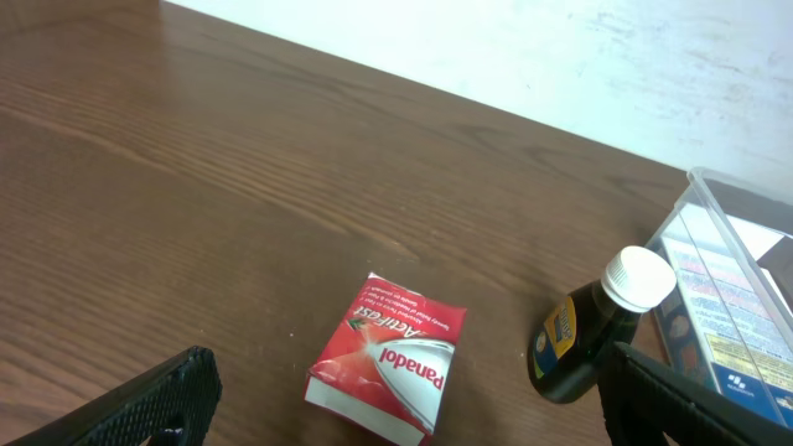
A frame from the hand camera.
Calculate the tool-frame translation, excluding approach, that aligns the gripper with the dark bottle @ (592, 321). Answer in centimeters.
11 cm right and 8 cm down
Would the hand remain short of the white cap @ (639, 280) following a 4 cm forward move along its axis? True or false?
true
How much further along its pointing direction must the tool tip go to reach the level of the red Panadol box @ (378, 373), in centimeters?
about 9 cm
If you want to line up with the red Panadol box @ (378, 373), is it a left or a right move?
left
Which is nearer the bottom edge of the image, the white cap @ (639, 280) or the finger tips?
the finger tips
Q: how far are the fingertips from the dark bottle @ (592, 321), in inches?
about 7 in
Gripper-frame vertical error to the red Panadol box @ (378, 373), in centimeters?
10 cm down
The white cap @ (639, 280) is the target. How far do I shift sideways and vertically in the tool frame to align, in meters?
0.12 m right and 0.04 m down
